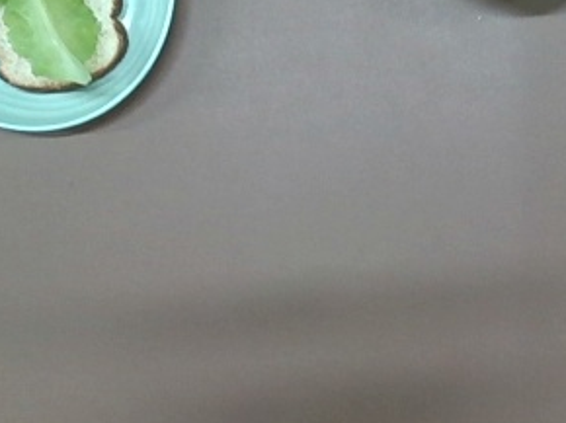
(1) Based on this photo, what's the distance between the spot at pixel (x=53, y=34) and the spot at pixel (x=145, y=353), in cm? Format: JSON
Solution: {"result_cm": 23.2}
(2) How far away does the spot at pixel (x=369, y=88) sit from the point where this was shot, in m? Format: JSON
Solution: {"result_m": 0.538}
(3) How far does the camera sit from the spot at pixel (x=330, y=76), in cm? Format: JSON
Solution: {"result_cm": 53.9}
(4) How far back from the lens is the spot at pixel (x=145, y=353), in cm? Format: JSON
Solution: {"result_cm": 56.7}
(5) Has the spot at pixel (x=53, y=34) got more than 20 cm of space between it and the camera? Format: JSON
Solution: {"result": true}
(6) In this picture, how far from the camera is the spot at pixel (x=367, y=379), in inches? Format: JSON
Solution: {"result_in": 21.7}
